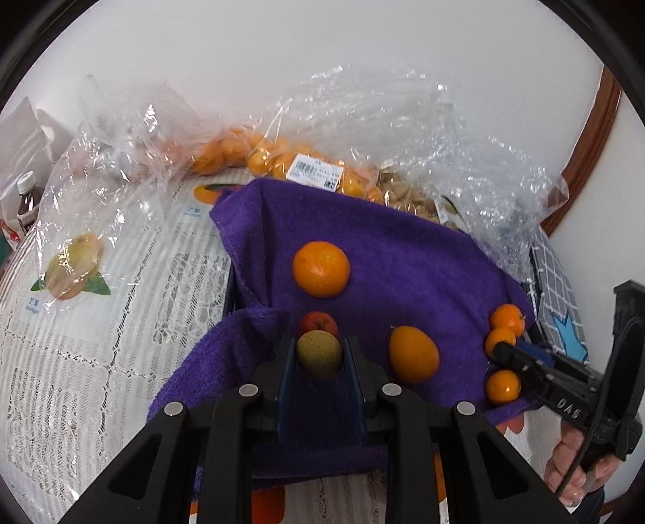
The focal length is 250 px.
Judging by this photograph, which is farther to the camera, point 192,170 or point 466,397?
point 192,170

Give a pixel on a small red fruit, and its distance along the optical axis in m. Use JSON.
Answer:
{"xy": [319, 323], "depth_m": 0.143}

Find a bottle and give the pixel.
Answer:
(26, 198)

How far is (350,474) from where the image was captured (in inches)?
4.32

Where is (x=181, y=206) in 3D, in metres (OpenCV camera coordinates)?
(-0.127, -0.068, 0.199)

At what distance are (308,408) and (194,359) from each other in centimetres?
6.8

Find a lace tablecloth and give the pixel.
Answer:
(101, 343)

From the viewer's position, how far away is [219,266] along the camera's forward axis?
174 mm

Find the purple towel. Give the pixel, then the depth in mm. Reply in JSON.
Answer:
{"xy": [403, 274], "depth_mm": 227}

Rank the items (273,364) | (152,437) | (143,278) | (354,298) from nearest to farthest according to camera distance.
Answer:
(152,437)
(273,364)
(143,278)
(354,298)

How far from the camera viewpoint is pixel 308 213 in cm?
21.3

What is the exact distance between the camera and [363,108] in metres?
0.261

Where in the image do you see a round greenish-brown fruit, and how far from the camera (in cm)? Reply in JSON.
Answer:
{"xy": [319, 357], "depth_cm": 10.8}

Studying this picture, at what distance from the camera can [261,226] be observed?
16.7cm

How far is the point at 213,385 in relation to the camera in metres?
0.089

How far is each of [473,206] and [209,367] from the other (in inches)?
13.54

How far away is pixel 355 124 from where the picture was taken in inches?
10.68

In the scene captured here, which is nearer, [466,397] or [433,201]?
[466,397]

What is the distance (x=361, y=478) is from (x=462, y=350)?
5.54 inches

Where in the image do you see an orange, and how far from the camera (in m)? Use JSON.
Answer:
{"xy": [321, 269], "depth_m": 0.161}

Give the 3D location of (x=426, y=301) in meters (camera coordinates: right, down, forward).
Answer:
(0.100, 0.020, 0.213)

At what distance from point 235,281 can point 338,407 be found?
0.093 m

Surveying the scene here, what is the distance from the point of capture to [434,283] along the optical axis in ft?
0.764
